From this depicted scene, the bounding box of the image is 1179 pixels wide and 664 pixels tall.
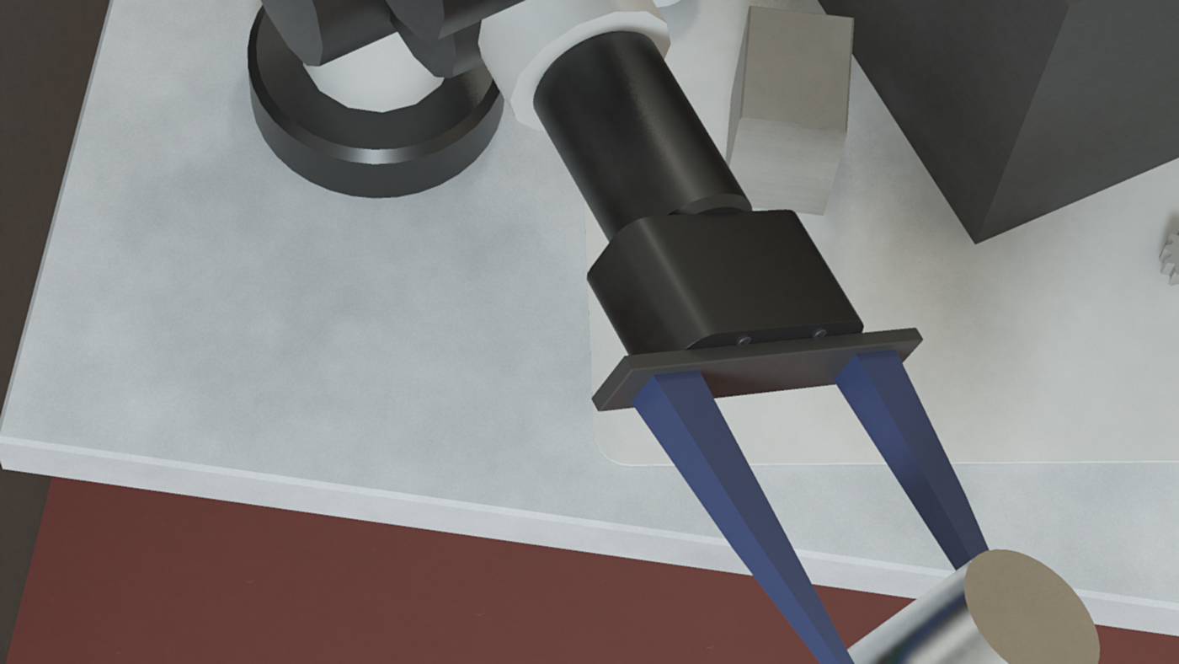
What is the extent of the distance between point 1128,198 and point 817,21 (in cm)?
15.8

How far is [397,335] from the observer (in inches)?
40.09

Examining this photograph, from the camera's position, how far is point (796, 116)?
3.278 feet

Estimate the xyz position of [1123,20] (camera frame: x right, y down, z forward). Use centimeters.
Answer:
(19.6, -11.4, 93.6)

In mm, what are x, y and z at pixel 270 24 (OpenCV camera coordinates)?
(-130, -126, 1042)

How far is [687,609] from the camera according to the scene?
1742 mm

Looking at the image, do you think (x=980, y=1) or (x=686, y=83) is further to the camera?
(x=686, y=83)

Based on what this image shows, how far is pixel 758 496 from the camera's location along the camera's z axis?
0.785 metres

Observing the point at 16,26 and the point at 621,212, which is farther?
the point at 16,26

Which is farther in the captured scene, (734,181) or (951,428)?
(951,428)

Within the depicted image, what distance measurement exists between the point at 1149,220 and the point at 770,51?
18.2cm

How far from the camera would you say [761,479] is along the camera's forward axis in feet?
3.277

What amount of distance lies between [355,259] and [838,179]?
0.668ft

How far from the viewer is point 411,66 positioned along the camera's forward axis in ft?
3.292

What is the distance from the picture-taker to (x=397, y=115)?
102.5 centimetres

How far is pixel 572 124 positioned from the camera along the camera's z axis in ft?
2.838

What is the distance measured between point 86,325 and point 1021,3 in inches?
15.13

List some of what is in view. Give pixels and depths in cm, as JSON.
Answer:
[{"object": "block", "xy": [790, 108], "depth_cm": 100.1}]
